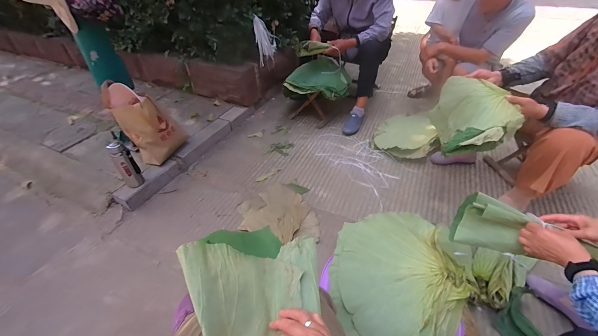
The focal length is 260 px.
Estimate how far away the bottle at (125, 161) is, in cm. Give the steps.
Edges: (111, 141), (138, 186)
Real size: about 26.0 cm
Size in the image = sqrt((138 - 111)^2 + (186 - 141)^2) = 52 px
Distance = focal length * real size / size in the image = 260 * 26.0 / 52 = 130.0 cm
